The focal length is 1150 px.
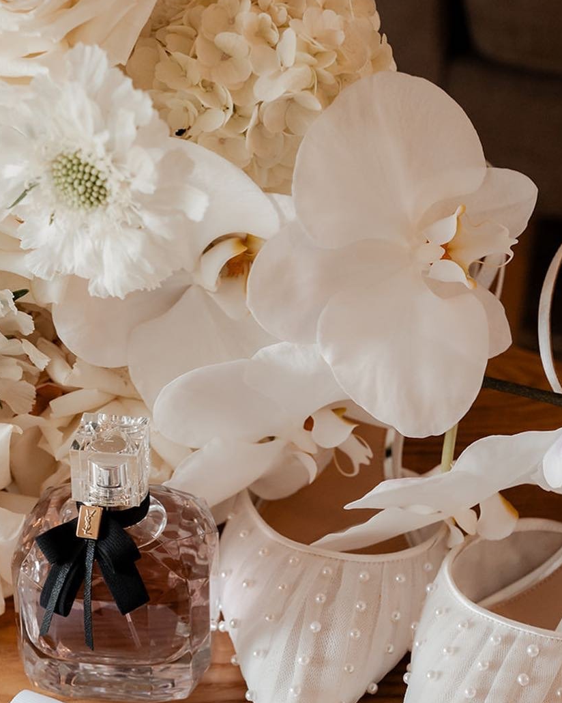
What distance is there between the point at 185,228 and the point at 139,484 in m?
0.15

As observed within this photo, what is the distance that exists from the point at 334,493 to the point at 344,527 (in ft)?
0.08

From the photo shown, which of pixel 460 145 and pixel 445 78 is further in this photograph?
pixel 445 78

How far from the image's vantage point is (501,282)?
0.71m

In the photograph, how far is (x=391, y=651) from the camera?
0.61m

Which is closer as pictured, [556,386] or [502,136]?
[556,386]

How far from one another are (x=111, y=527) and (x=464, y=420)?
358 mm

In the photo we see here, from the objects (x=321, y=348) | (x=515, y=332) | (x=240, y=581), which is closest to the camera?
(x=321, y=348)

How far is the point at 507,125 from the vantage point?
1677 mm

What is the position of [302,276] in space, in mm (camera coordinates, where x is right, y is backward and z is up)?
(9, -514, 33)

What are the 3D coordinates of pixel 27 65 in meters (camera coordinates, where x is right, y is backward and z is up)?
(-0.11, -0.52, 0.13)

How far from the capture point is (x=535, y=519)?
645 mm

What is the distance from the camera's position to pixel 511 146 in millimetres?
1691

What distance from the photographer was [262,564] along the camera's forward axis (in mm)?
615

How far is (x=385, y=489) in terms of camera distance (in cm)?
52

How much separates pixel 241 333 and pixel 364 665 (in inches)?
7.3

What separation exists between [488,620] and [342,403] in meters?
0.14

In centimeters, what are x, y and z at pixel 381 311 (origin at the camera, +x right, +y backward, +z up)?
(4, -52, 2)

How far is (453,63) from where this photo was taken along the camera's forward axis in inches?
66.4

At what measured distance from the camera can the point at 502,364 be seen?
91 cm

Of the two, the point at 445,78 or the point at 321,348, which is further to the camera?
the point at 445,78

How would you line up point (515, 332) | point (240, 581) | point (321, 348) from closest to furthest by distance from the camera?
point (321, 348) → point (240, 581) → point (515, 332)

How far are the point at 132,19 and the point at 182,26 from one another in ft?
0.13
